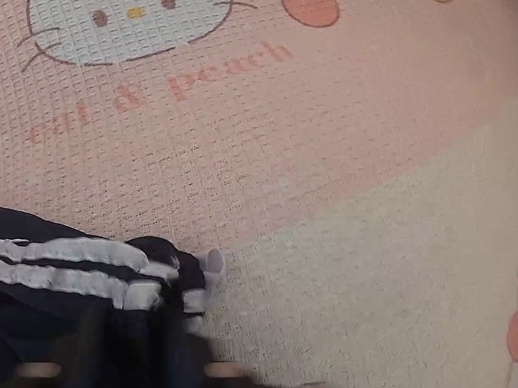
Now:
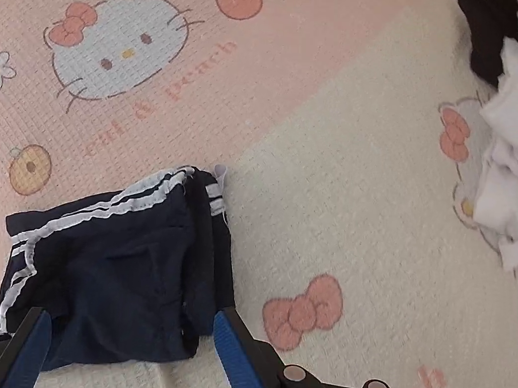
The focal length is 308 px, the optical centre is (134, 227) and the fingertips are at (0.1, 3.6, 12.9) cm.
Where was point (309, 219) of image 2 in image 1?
[308, 375]
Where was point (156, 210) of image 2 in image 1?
[86, 302]
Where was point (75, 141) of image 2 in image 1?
[21, 115]
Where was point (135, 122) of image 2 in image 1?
[110, 113]
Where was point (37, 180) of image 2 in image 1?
out of view
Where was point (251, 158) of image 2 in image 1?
[271, 252]
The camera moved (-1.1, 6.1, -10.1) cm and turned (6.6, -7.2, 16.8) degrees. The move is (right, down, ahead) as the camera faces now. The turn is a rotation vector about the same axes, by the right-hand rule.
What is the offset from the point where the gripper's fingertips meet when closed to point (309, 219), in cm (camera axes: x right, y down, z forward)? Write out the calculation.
Match in image 1: (308, 375)
Lens distortion: too large to triangulate
Depth by eye ≈ 18.0 cm
Right of the camera ≈ 11.5 cm
Down from the camera ≈ -0.5 cm
From the fingertips = (right, down, depth) - fingertips = (11.5, -0.5, 18.0) - (0.1, 3.6, 12.9) = (11.4, -4.1, 5.1) cm
Between the fingers? no
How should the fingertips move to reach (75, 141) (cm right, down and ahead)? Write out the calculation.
Match in image 1: (21, 115)
Lens distortion: significant, but it mostly cancels in the depth
With the camera's turn undone = (21, 115) rotated by (-6.6, 7.2, -16.8) degrees = (45, 186)
Shift in y = 186 - 141 = 45 px
Pixels from centre = 186 - 227 = -41 px
Depth = (focal length · move down - pixels from centre · move ahead) / shift = (308 · 6.1 - (-41) · (-10.1)) / 45 = (1878.8 - 414.1) / 45 = 1464.7 / 45 = 32.5 cm
Right of the camera ≈ -6.5 cm
Down from the camera ≈ -9.4 cm
From the fingertips = (right, down, depth) - fingertips = (-6.5, -9.4, 32.5) - (0.1, 3.6, 12.9) = (-6.6, -13.0, 19.6) cm
Between the fingers? no
